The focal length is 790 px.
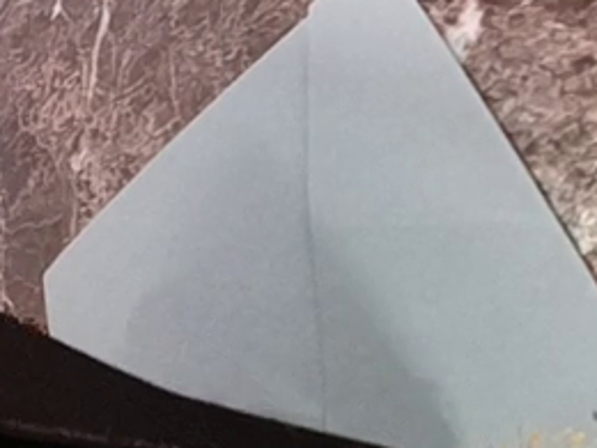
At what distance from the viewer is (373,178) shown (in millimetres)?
128

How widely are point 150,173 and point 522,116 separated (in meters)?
0.092

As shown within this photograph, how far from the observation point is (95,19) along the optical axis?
23.3cm

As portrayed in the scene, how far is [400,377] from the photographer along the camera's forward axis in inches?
4.36

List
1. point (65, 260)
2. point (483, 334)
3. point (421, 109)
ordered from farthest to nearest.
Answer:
point (65, 260), point (421, 109), point (483, 334)

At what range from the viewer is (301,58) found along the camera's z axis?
0.151 meters

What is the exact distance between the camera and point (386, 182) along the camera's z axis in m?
0.125

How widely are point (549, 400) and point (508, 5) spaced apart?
0.064m

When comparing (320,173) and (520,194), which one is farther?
(320,173)

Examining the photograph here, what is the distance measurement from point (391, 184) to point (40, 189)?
5.19 inches

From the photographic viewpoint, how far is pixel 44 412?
0.079 meters

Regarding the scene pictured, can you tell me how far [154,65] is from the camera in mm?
195

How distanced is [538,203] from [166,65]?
0.114 m

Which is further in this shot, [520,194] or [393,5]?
[393,5]

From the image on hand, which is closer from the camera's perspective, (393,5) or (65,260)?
(393,5)

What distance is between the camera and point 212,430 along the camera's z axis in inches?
3.40

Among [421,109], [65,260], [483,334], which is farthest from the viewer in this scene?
[65,260]

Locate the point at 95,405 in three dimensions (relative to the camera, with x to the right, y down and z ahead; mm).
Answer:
(-22, 19, 82)

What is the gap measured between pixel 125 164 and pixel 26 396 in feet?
0.379

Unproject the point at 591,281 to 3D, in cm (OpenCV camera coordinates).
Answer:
(3.7, 0.7, 9.6)

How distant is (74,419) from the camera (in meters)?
0.080

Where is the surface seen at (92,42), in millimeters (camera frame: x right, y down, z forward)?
(-62, -54, 228)

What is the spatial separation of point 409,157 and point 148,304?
67mm
